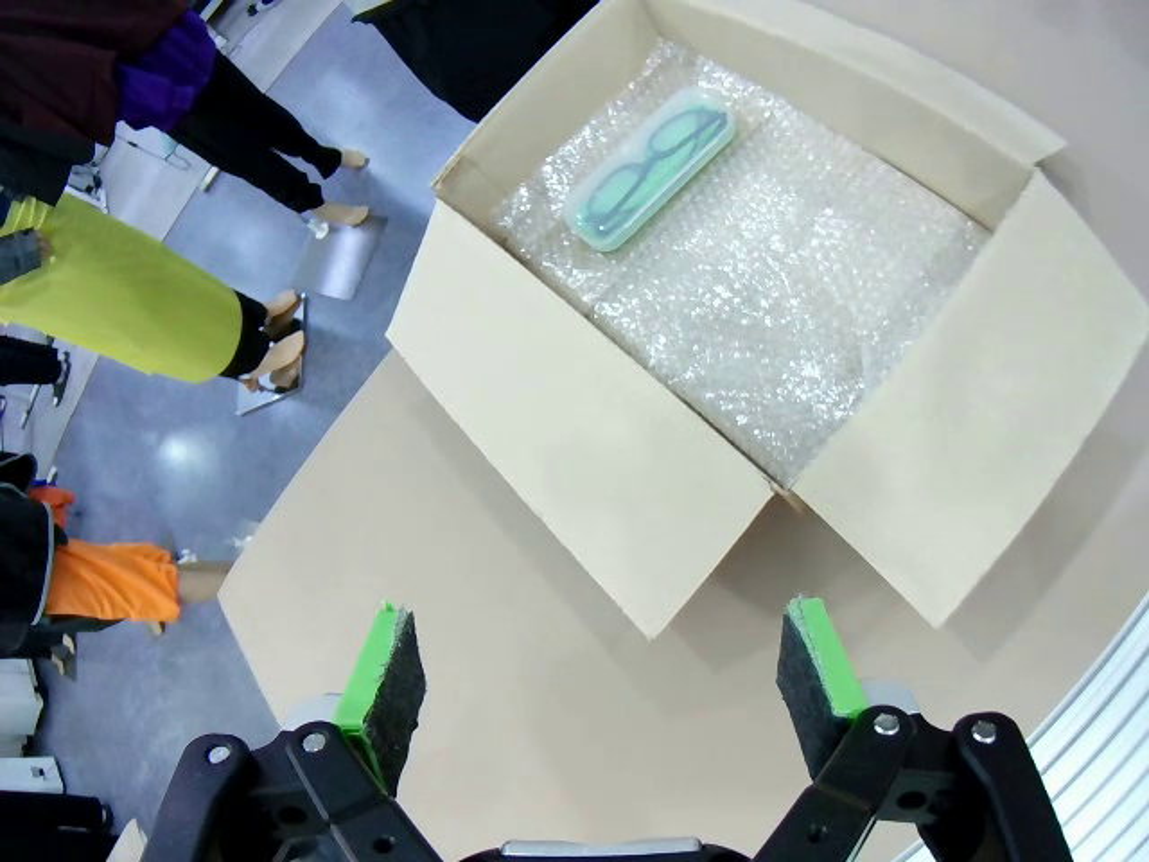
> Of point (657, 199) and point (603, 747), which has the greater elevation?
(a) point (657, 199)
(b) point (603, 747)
(a)
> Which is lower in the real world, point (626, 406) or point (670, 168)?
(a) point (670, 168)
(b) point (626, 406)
(a)
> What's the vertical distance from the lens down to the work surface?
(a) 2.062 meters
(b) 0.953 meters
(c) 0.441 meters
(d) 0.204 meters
(c)
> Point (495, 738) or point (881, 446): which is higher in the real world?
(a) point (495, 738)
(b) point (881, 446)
(b)
